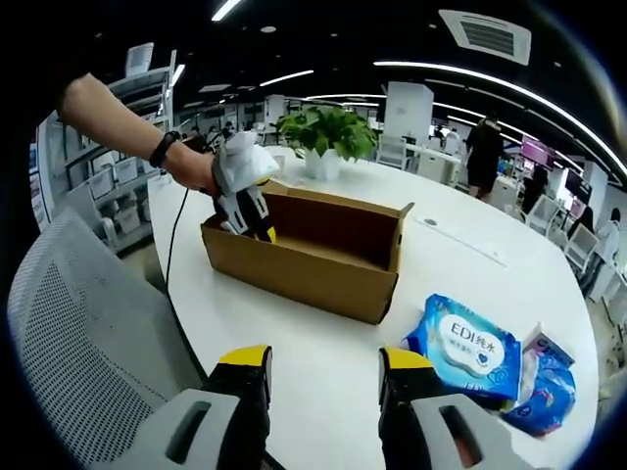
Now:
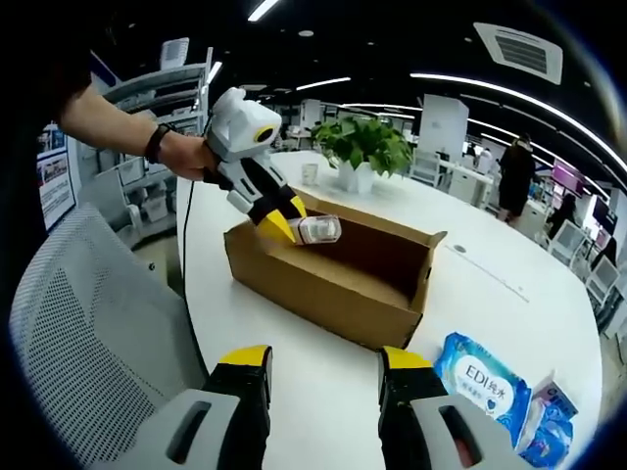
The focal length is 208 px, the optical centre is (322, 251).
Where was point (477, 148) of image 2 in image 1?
[444, 130]
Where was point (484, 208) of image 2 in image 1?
[454, 186]
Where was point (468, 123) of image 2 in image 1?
[434, 107]
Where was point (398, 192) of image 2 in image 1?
[366, 176]
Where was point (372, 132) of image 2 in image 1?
[337, 119]
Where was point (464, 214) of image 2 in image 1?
[434, 192]
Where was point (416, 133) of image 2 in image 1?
[381, 120]
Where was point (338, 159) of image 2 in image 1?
[304, 149]
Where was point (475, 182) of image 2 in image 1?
[443, 163]
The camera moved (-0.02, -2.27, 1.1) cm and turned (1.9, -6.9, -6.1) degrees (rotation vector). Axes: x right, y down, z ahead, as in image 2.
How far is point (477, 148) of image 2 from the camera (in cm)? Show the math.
In image 1: (444, 130)
Lens distortion: too large to triangulate
Depth by eye ≈ 393.9 cm
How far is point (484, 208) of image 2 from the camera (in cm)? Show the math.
In image 1: (454, 186)
Lens distortion: too large to triangulate
Depth by eye ≈ 235.3 cm
